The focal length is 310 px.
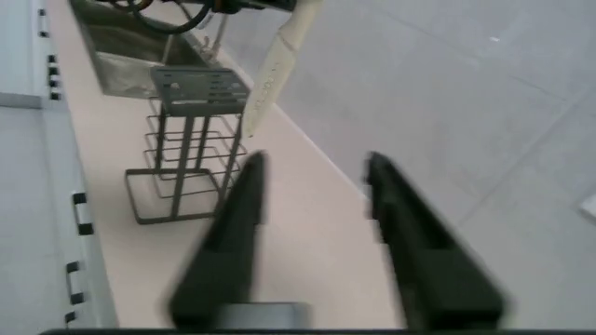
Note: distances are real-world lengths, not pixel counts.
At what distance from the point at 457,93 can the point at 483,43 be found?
0.290ft

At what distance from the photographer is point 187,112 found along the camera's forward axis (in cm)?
37.0

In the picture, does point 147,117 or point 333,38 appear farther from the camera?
point 333,38

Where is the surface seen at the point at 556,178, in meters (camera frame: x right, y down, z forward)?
(0.382, 0.015, 0.439)

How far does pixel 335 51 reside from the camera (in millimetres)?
787

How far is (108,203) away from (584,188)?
684 mm

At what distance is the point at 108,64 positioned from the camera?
729 millimetres

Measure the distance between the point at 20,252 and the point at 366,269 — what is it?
1151 millimetres

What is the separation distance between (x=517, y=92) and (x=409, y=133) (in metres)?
0.205

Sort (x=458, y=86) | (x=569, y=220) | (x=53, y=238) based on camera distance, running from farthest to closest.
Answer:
(x=53, y=238) > (x=458, y=86) > (x=569, y=220)

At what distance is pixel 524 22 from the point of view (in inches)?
17.88

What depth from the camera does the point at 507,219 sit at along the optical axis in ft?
1.641

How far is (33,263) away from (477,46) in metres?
1.372

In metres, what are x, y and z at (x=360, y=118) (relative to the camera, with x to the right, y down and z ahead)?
(0.159, -0.120, 0.740)

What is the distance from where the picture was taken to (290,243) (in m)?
0.531

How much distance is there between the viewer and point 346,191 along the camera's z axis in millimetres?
690

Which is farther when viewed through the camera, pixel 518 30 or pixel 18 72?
pixel 18 72

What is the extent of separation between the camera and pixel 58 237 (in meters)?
1.083

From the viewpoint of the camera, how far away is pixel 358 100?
2.422 feet

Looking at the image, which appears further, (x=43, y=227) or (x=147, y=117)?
(x=43, y=227)

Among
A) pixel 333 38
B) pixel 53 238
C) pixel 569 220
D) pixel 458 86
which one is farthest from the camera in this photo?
pixel 53 238

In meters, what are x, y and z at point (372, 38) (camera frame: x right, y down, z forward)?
(0.177, -0.295, 0.690)

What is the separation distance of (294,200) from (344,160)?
0.219 m
